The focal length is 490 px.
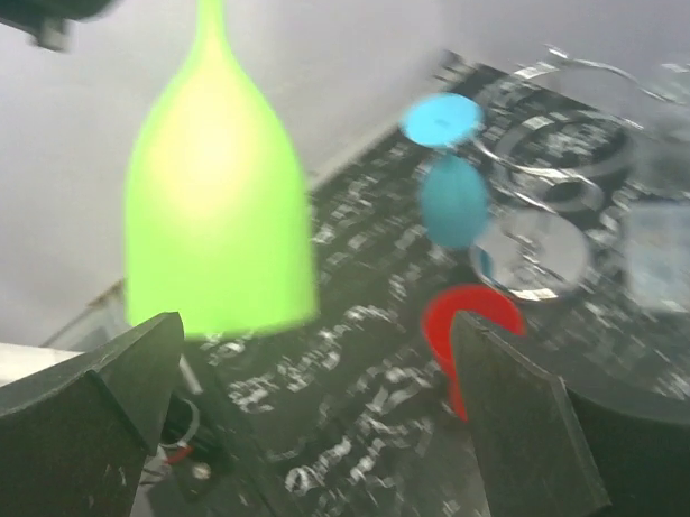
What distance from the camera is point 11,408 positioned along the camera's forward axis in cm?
6.7

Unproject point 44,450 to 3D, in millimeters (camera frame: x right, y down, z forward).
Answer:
(-47, 30, 73)

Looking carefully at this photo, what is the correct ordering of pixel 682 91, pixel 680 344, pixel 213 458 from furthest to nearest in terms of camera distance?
1. pixel 213 458
2. pixel 680 344
3. pixel 682 91

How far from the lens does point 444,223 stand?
0.57 m

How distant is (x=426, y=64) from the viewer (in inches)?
38.63

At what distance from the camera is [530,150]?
757mm

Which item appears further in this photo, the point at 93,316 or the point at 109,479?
the point at 93,316

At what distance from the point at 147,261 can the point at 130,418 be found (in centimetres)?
10.1

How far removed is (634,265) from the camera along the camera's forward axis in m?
0.58

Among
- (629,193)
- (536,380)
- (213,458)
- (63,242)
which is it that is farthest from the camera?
(63,242)

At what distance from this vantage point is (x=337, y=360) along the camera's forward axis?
642 millimetres

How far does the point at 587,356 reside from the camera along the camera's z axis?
1.838 ft

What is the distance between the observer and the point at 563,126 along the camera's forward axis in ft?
2.52

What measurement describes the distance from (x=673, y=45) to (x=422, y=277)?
1.391ft

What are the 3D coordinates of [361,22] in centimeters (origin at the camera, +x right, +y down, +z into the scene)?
(2.8, -40.4, 83.4)

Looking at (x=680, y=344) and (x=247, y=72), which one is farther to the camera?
(x=247, y=72)

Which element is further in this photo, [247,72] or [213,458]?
[247,72]

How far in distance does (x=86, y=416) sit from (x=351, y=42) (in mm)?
860

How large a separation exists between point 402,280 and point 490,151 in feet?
0.86

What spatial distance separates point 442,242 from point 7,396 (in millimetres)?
552

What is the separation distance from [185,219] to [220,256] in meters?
0.02

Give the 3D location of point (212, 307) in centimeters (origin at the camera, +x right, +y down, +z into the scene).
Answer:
(-5.1, 1.9, 18.4)

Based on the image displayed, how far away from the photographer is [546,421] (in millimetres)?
82
